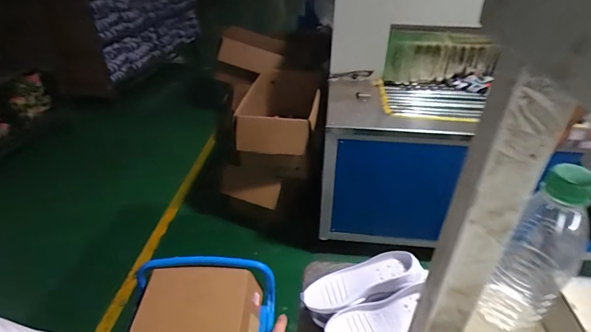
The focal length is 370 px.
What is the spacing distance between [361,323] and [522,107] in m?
0.525

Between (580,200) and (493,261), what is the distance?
0.084 meters

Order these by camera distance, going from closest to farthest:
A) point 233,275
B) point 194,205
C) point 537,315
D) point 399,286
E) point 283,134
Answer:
point 537,315 → point 399,286 → point 233,275 → point 283,134 → point 194,205

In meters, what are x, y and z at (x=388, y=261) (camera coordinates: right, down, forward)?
(0.184, 0.189, 0.730)

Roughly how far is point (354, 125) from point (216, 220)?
1.015 meters

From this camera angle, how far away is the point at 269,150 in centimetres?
175.6

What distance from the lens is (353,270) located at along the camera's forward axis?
750mm

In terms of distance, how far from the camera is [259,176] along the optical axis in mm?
1934

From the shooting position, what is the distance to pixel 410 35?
164.4 centimetres

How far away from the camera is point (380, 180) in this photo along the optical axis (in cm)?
163.1

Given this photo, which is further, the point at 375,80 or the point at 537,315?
the point at 375,80

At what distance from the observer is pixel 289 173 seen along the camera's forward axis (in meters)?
1.867

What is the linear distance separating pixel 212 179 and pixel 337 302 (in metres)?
1.458

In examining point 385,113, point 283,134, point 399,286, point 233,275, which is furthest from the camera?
point 283,134

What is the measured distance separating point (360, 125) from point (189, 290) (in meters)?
0.925

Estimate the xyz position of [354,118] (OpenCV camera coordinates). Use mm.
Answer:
(247, -200, 1559)

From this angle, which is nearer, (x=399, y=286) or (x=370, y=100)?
(x=399, y=286)

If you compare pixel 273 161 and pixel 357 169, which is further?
pixel 273 161

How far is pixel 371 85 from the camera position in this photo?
173.1 centimetres

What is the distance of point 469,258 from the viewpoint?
323 millimetres

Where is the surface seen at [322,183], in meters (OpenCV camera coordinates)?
(0.121, 0.079, 1.648)

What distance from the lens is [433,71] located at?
1717 mm

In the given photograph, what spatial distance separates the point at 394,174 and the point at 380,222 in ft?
0.842
